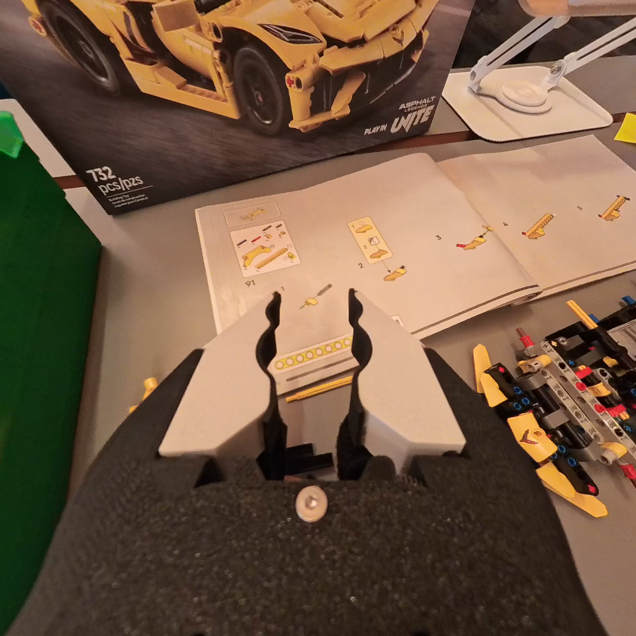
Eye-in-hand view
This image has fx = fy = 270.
- From the camera's point of view, is pixel 447,383 more than 20 cm away?
= no
- From the camera's point of view, is the open instruction booklet @ 396,247 more than 40 cm away?
= no
- From the camera's point of view, is the thin yellow axle @ 318,389 more than 8 cm away?
= yes
- From the camera's point of view, is pixel 62,124 more than 10 cm away?
= yes
- From the camera's point of view, is pixel 544,340 more than 40 cm away?
= no
